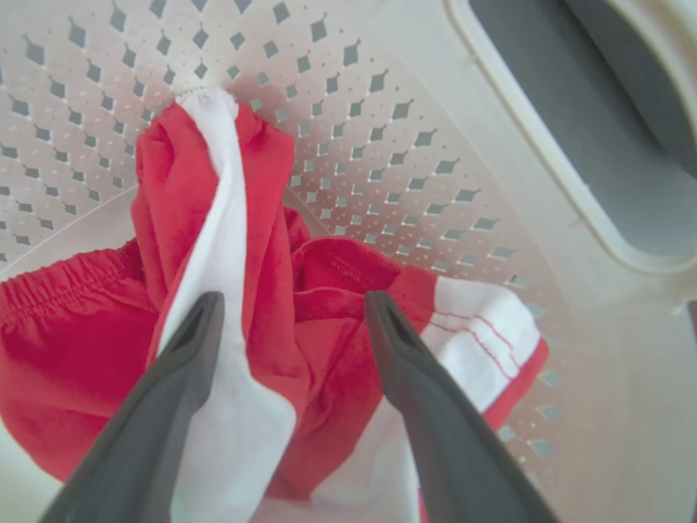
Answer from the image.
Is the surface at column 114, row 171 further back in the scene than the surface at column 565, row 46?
no
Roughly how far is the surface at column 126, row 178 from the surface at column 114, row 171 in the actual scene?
The distance is about 0.8 centimeters.
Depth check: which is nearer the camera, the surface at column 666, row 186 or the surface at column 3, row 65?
The nearer one is the surface at column 3, row 65.
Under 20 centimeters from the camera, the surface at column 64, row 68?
yes
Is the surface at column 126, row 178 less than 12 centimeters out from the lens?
no
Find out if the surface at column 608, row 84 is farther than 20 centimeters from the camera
yes
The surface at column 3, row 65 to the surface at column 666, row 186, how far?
It's about 40.8 centimeters.
